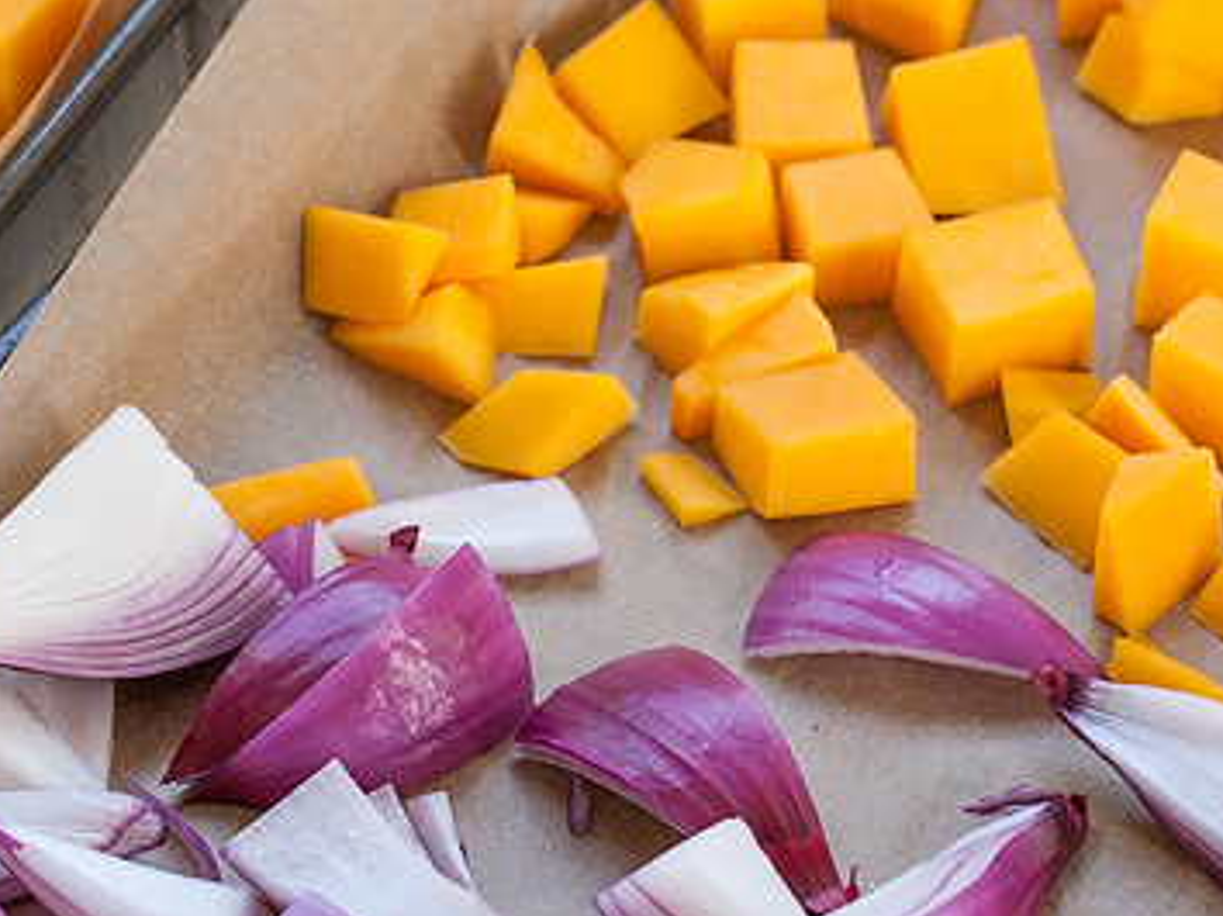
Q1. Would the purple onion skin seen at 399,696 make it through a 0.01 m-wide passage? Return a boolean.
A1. false

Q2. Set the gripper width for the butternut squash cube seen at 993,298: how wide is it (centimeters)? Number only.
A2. 2.2

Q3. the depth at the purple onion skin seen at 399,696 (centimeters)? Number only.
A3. 46.7

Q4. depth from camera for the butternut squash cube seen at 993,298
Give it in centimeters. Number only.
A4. 51.3

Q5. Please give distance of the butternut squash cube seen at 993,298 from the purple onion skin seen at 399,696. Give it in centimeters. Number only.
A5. 11.2

